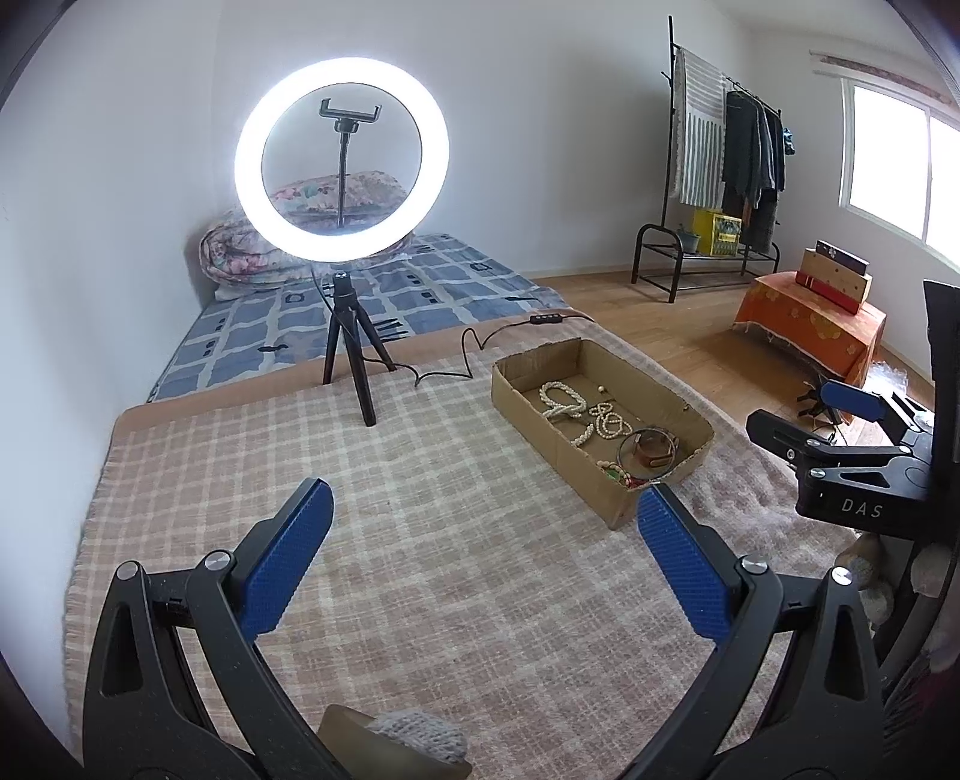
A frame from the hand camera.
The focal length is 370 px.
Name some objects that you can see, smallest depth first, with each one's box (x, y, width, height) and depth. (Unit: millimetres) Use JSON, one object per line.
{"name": "white ring light", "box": [234, 58, 215, 205], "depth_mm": 349}
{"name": "brown bracelet", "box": [634, 427, 45, 42], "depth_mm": 406}
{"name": "cardboard box", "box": [491, 338, 223, 191], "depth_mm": 544}
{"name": "striped towel", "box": [671, 48, 55, 161], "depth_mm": 1480}
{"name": "yellow box", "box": [692, 209, 50, 47], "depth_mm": 1793}

